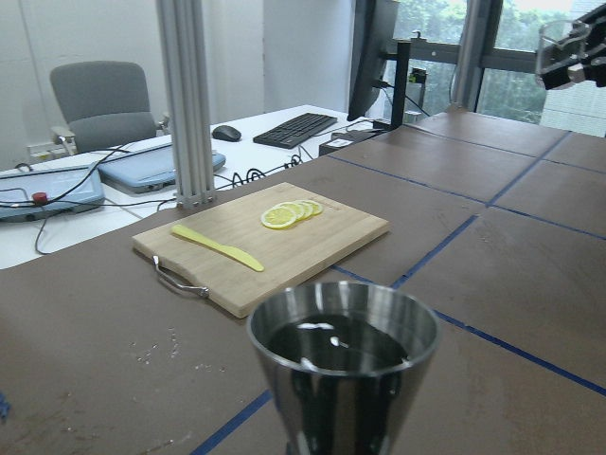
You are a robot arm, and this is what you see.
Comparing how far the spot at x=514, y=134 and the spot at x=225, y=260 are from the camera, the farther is the spot at x=514, y=134.
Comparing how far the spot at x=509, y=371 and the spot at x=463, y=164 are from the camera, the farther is the spot at x=463, y=164.
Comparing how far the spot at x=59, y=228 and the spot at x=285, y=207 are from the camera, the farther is the spot at x=59, y=228.
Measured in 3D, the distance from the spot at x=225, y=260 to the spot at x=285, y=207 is 17.5 cm.
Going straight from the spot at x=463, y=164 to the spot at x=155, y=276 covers 78.7 cm.
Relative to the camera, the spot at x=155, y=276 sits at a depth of 58.4 cm.
